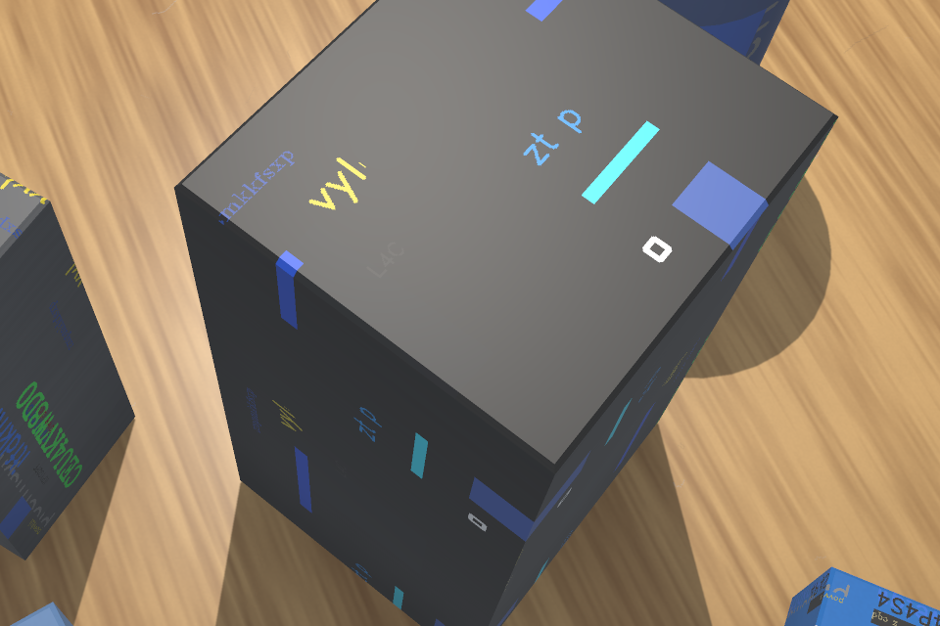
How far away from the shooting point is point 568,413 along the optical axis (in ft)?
0.55

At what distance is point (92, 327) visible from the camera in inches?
9.75

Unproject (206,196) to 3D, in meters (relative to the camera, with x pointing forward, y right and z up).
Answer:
(0.176, -0.036, 0.016)

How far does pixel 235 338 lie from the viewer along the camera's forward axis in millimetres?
211

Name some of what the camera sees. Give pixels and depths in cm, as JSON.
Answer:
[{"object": "box", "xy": [480, 273], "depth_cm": 17.5}]

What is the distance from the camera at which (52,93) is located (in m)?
0.33

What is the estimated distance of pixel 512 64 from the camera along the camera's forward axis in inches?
7.50

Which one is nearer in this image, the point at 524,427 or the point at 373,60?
the point at 524,427

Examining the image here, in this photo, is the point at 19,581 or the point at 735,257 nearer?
the point at 735,257

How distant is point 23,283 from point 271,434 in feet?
0.17

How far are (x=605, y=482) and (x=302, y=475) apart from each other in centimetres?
6.6

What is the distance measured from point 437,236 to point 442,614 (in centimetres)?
10.7

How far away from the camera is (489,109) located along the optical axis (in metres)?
0.19

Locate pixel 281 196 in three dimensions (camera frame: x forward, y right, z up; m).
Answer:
(0.177, -0.026, 0.016)

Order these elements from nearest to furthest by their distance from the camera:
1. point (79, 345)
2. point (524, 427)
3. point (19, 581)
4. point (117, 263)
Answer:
1. point (524, 427)
2. point (79, 345)
3. point (19, 581)
4. point (117, 263)

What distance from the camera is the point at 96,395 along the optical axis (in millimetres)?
266

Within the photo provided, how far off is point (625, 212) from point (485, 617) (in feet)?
0.30

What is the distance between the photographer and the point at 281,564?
0.924 ft
